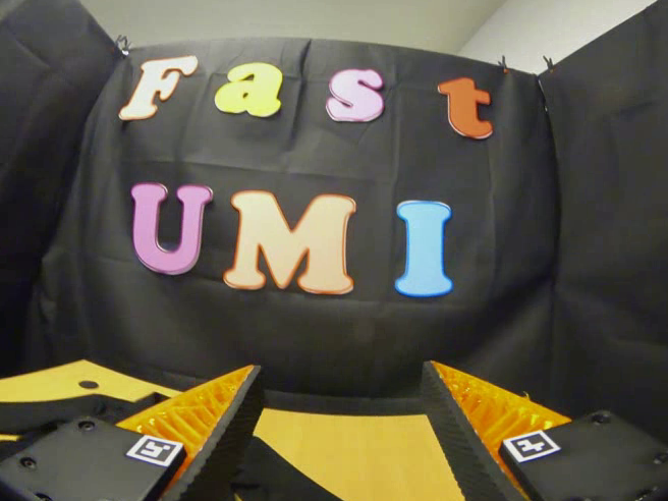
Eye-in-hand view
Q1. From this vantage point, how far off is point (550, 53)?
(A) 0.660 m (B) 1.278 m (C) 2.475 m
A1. B

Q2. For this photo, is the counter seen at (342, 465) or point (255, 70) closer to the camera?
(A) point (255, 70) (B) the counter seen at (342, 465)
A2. B

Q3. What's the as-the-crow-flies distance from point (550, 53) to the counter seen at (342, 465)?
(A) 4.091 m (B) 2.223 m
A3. B

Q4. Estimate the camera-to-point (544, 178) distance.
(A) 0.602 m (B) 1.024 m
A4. B

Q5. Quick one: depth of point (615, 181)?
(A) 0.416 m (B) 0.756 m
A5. B

